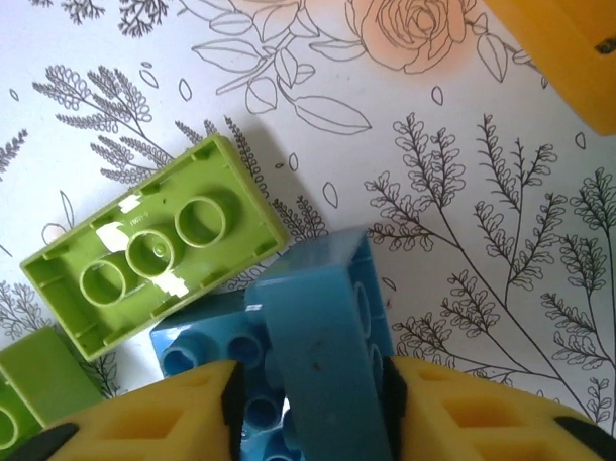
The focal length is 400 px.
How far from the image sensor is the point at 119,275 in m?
0.109

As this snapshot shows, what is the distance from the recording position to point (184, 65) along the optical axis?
0.337ft

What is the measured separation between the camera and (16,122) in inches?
4.32

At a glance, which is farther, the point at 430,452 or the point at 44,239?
the point at 44,239

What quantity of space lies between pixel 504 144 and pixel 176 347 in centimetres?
9.6

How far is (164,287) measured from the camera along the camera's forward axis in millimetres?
109

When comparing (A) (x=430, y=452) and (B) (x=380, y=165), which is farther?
(B) (x=380, y=165)

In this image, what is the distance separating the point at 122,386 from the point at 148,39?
102mm

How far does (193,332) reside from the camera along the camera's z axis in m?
0.099

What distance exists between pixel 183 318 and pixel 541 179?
10.0 centimetres

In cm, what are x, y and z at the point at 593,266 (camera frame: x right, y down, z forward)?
(7.6, 1.0, 10.3)

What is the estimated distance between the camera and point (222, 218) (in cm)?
9.7

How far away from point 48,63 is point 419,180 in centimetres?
10.5

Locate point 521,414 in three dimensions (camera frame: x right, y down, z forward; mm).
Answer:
(35, 30, 64)

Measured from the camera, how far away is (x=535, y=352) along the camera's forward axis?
109 millimetres

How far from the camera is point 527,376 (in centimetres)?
11.1

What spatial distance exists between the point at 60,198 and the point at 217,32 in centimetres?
6.5

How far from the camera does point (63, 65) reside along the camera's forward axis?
106 millimetres

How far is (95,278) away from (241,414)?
0.181 ft

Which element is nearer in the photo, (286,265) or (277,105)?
(286,265)

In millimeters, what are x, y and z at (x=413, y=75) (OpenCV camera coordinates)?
(27, -39, 99)
